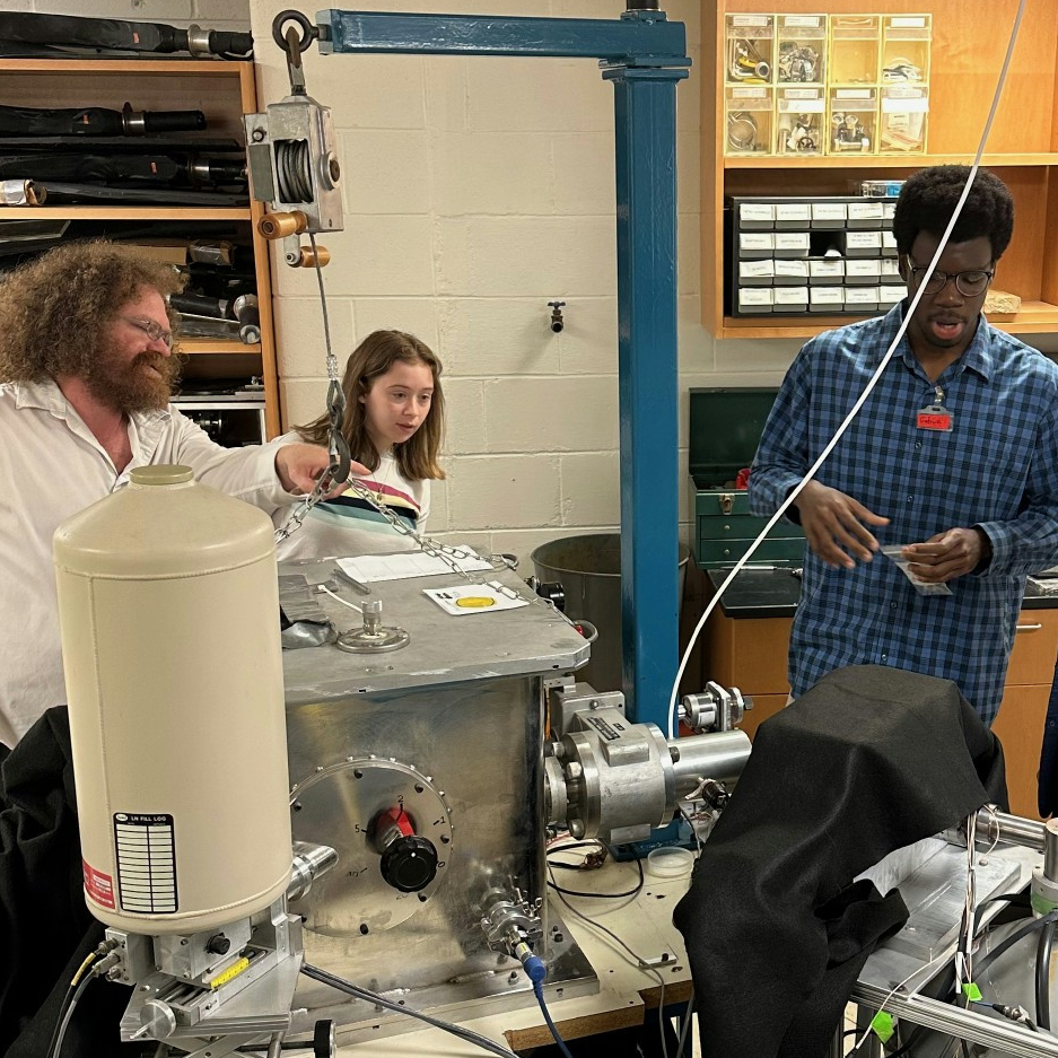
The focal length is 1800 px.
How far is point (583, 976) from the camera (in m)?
1.86
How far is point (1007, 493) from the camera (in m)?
2.49
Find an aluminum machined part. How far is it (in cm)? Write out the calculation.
Position in the image: (628, 769)
Edge pixels: (544, 776), (745, 758)
Apparent size = sqrt((745 - 544)**2 + (776 - 758)**2) = 202 px
Actual size ~ 20.6 cm
Depth = focal length * actual size / apparent size = 1800 * 20.6 / 202 = 183.6 cm
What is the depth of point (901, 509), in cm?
250.7
